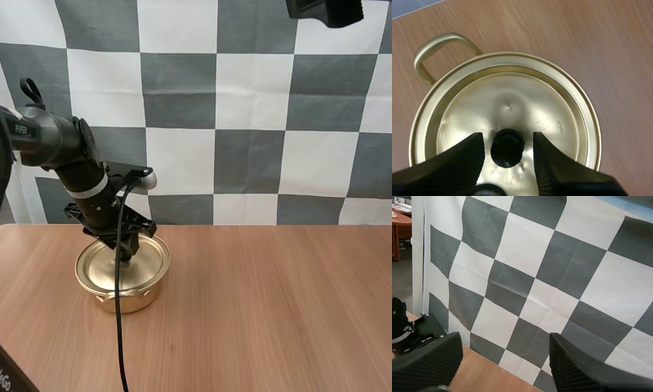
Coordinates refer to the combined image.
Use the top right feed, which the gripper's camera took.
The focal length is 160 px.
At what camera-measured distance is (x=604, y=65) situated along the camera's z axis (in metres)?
0.258

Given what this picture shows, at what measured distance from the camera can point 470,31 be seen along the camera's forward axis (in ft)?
0.836

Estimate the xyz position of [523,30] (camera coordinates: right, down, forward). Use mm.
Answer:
(-2, -110, 267)

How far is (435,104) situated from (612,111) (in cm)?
24.6

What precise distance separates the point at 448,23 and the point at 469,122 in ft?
0.617

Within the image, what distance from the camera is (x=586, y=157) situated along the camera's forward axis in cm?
15.0

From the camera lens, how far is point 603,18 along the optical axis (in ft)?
0.880

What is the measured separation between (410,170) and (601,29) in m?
0.303

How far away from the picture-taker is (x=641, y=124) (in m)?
0.253

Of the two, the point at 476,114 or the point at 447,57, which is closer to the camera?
the point at 476,114

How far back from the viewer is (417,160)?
14.1cm

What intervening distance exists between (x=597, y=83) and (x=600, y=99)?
2.6 centimetres

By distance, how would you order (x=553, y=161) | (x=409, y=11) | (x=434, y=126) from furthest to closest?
(x=409, y=11) → (x=434, y=126) → (x=553, y=161)

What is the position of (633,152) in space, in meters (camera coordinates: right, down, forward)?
(0.174, 0.091, 0.252)

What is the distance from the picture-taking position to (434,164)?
0.070 meters

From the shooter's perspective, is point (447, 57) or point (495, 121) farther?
point (447, 57)

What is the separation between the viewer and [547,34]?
0.267 m
